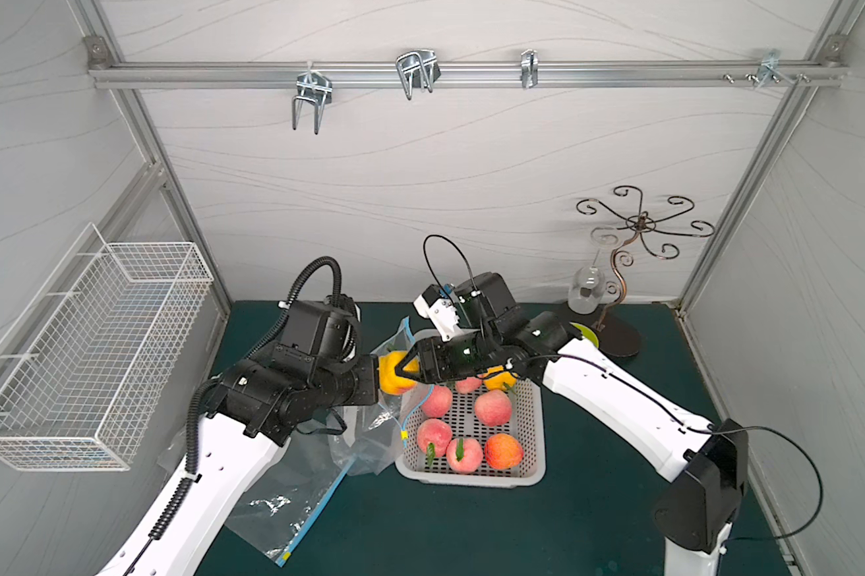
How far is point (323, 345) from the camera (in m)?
0.527
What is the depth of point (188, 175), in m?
0.988
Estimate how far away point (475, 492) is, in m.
0.921
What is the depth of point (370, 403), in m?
0.624
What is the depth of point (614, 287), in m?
1.067
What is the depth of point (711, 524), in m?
0.489
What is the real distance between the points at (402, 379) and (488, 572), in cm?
36.9
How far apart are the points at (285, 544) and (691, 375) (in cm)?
94.7
